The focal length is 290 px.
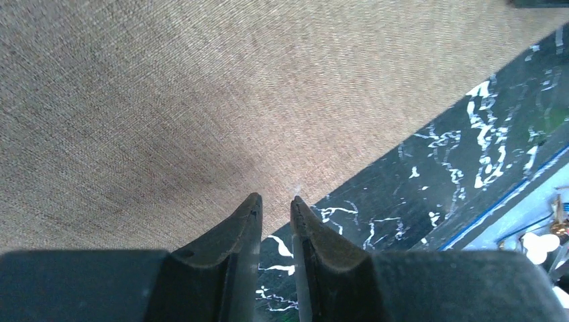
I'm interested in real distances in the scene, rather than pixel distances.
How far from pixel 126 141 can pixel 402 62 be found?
0.159 metres

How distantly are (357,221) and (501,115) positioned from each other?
16.6 cm

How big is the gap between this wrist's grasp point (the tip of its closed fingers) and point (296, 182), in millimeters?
46

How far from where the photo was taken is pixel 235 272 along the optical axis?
0.074 metres

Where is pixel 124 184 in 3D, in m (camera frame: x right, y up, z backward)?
(-0.076, -0.010, -0.142)

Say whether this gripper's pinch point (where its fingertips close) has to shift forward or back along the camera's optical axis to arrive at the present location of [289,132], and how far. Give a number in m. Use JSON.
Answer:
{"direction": "forward", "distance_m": 0.018}

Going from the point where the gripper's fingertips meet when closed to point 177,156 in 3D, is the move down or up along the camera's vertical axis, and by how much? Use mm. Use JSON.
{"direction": "up", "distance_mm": 21}

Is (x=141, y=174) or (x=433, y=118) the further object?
(x=433, y=118)

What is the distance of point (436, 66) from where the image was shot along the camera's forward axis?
18.8cm

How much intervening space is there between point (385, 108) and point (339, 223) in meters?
0.105

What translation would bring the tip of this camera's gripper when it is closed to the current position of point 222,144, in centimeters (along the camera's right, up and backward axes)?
(-2.8, 2.8, -0.4)

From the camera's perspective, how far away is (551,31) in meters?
0.223

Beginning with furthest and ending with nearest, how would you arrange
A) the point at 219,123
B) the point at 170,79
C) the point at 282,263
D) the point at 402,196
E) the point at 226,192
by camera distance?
the point at 402,196 → the point at 282,263 → the point at 226,192 → the point at 219,123 → the point at 170,79

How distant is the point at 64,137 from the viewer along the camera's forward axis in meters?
0.119

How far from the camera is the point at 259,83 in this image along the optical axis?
14.4 centimetres

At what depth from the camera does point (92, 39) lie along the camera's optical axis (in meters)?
0.105

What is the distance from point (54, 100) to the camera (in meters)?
0.110

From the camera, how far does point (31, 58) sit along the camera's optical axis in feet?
0.332

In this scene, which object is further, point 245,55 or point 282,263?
point 282,263

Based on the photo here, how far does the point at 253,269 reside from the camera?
0.122 metres

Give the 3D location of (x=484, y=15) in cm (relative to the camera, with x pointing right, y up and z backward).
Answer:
(13.0, 9.4, -18.1)

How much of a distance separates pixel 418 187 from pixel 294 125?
166 mm

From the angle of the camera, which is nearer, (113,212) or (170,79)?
(170,79)

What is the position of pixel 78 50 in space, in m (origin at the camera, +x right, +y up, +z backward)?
(-0.074, 0.042, -0.106)

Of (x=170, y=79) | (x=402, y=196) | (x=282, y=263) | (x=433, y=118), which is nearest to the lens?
(x=170, y=79)

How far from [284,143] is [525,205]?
47.9cm
